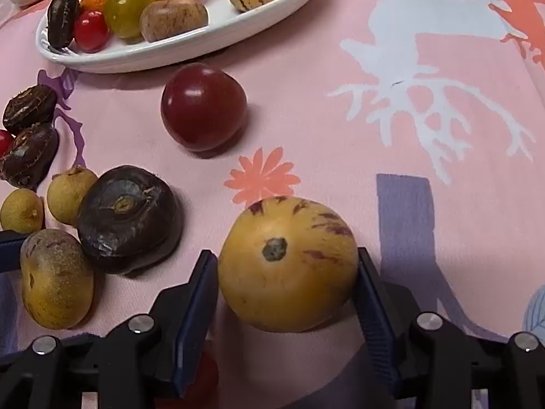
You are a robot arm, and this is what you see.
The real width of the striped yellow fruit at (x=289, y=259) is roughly 4 cm.
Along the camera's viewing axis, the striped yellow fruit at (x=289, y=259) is 10 cm out.
